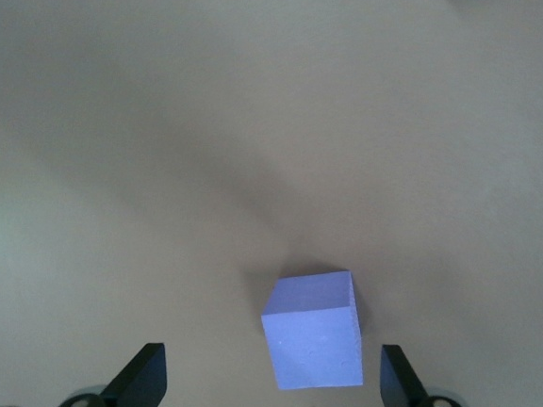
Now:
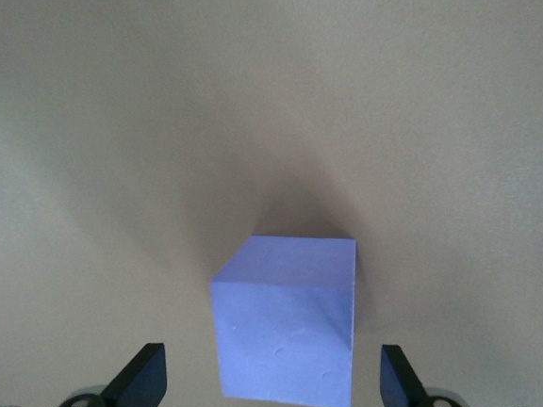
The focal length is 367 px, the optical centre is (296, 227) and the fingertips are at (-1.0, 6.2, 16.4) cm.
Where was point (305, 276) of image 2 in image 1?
[320, 302]
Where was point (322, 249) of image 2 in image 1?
[328, 281]
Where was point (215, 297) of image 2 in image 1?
[266, 324]
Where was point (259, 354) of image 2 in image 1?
[299, 357]
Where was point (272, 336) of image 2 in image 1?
[305, 344]
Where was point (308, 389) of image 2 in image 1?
[334, 375]
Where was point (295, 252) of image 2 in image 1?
[310, 286]
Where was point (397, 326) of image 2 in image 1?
[393, 326]
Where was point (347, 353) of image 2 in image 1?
[353, 347]
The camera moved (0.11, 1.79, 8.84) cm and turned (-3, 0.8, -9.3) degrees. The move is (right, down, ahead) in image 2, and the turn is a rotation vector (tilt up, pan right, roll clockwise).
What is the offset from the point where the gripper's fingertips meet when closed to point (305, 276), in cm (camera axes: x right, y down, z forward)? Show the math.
In image 1: (320, 302)
Lens distortion: small
Without the rotation = (320, 302) rotated by (3, -0.8, 9.3) degrees = (304, 285)
Parallax in y = 285 - 276 = 9 px, too small to triangulate
Depth ~ 14.9 cm
Right of the camera = (x - centre x) * depth / focal length = (305 - 296) * 14.9 / 367 = 0.4 cm
Down from the camera = (y - centre y) * depth / focal length = (276 - 227) * 14.9 / 367 = 2.0 cm
Offset = (right, down, depth) - fingertips = (0.4, 2.0, 14.9) - (-1.0, 6.2, 16.4) = (1.4, -4.2, -1.5) cm
Is that point where the fingertips would close? no
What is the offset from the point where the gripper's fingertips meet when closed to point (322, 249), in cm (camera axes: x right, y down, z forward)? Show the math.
In image 1: (328, 281)
Lens distortion: small
Without the rotation = (328, 281) rotated by (3, -0.8, 9.3) degrees = (315, 266)
Parallax in y = 266 - 249 = 17 px
Pixels from centre = 266 - 227 = 39 px
Depth = (focal length * move down - pixels from centre * move ahead) / parallax = (367 * 1.79 - 39 * 8.84) / 17 = (656.93 - 344.76) / 17 = 312.17 / 17 = 18.4 cm
Right of the camera = (x - centre x) * depth / focal length = (322 - 296) * 18.4 / 367 = 1.3 cm
Down from the camera = (y - centre y) * depth / focal length = (249 - 227) * 18.4 / 367 = 1.1 cm
Offset = (right, down, depth) - fingertips = (1.3, 1.1, 18.4) - (-1.0, 6.2, 16.4) = (2.3, -5.1, 2.0) cm
Is that point where the fingertips would close? no
